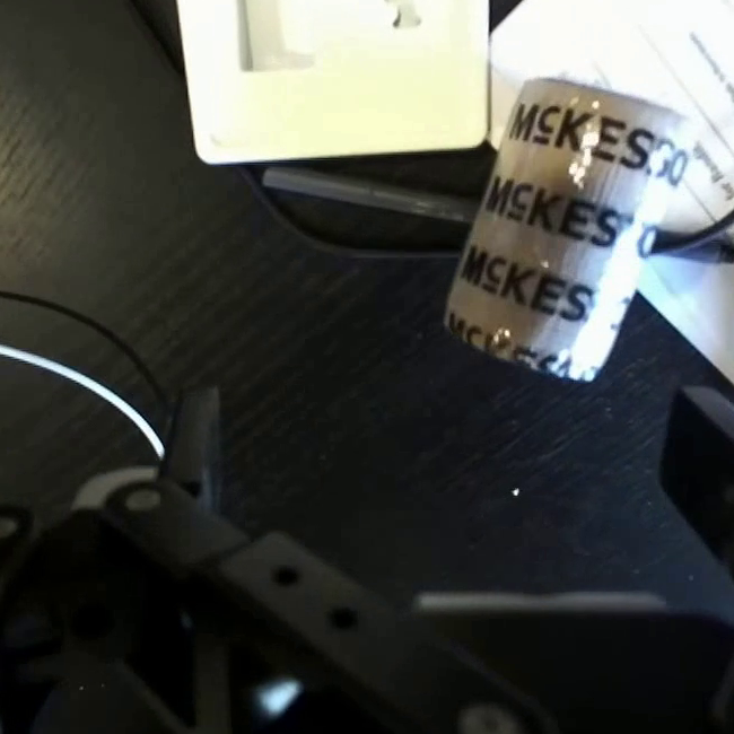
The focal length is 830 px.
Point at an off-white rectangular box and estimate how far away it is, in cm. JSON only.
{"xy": [344, 120], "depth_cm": 25.5}
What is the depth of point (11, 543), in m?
0.10
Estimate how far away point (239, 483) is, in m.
0.35
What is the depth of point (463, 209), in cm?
27.4
